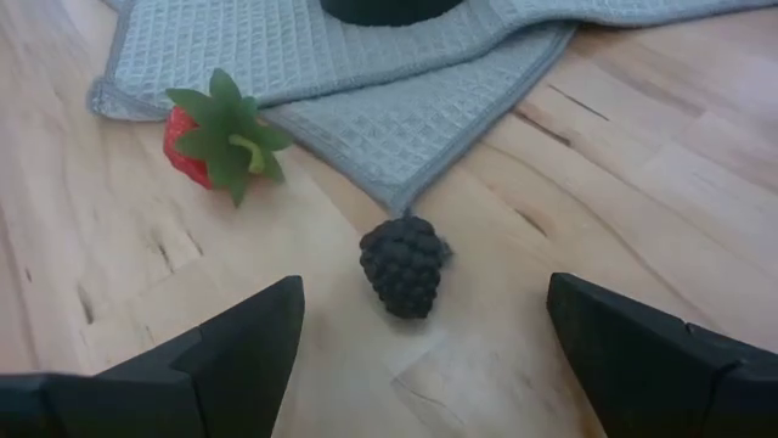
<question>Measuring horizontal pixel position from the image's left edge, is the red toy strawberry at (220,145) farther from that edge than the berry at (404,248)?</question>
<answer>no</answer>
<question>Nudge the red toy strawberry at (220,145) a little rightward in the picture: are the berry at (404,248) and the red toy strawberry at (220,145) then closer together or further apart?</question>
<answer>closer together</answer>
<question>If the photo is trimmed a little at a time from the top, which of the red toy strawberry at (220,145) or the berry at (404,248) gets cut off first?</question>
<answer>the red toy strawberry</answer>
